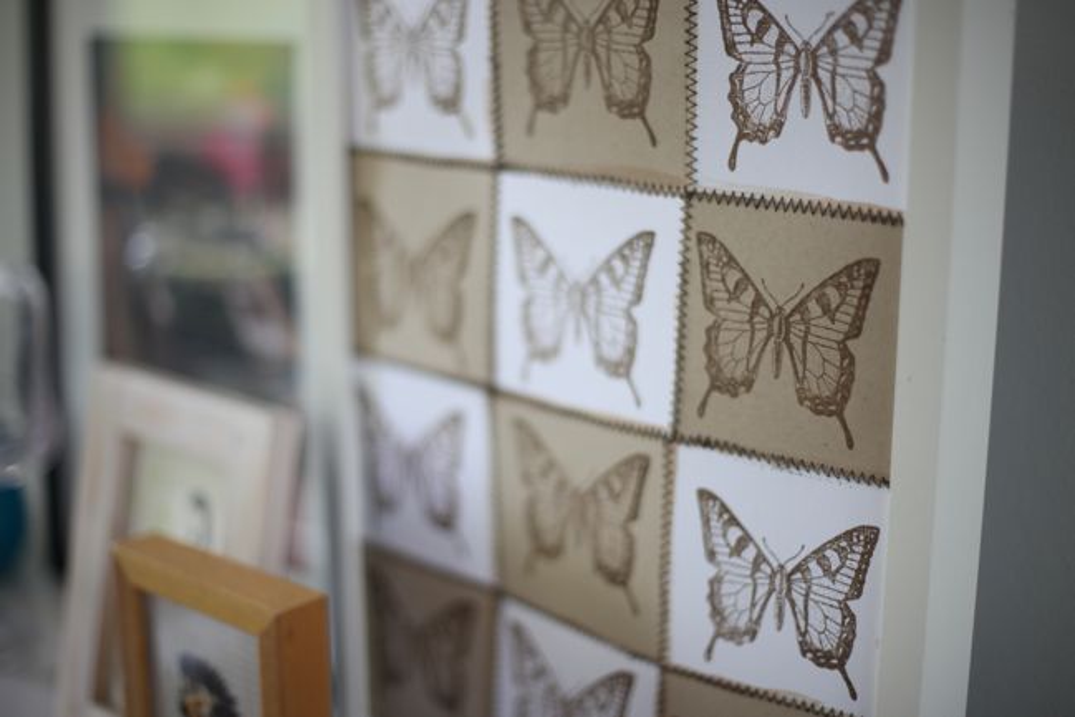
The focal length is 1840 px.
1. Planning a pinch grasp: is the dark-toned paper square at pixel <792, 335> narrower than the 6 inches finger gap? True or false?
True.
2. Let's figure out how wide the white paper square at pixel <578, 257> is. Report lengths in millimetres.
101 millimetres.
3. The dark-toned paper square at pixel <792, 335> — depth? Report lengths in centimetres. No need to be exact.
71 centimetres.
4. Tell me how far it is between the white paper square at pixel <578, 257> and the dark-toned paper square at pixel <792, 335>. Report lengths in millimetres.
109 millimetres.
